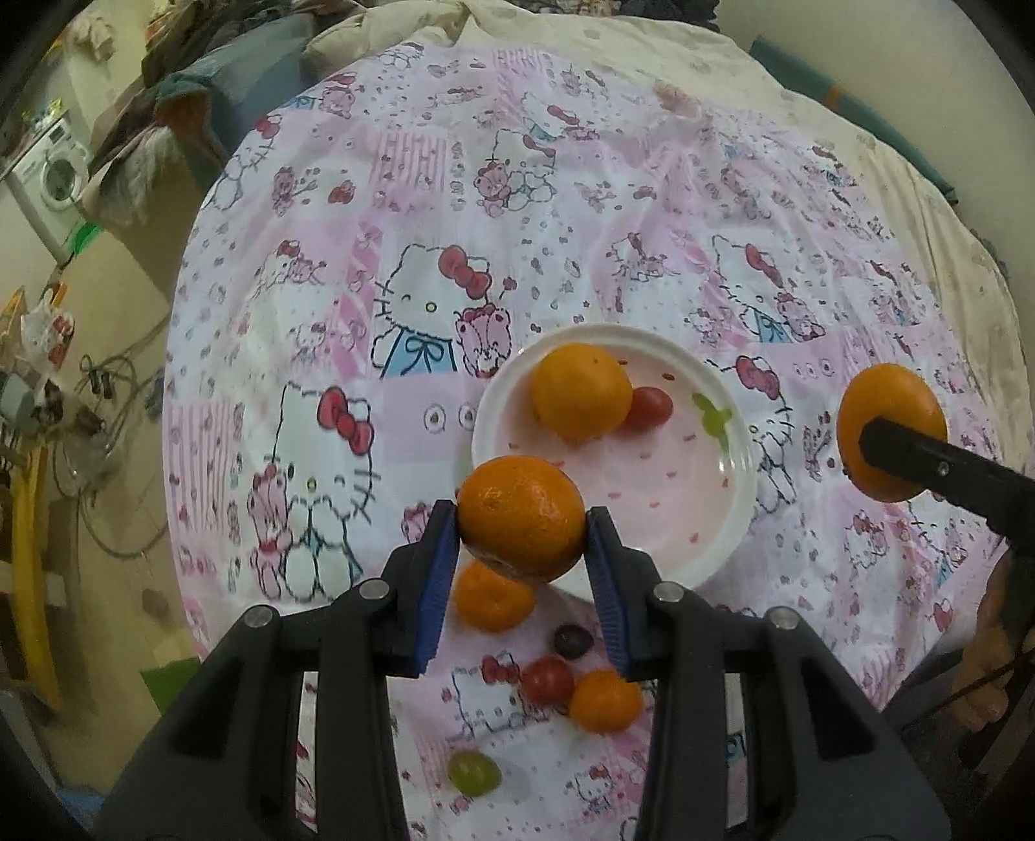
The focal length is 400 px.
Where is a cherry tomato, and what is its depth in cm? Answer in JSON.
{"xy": [649, 407], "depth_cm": 26.6}
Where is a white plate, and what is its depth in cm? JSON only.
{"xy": [725, 512], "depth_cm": 24.5}
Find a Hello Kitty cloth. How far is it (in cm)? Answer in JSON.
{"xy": [453, 194], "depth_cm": 35.7}
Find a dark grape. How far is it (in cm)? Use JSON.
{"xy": [573, 641], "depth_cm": 20.7}
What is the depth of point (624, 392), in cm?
24.6
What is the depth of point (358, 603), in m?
0.072
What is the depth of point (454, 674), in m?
0.198
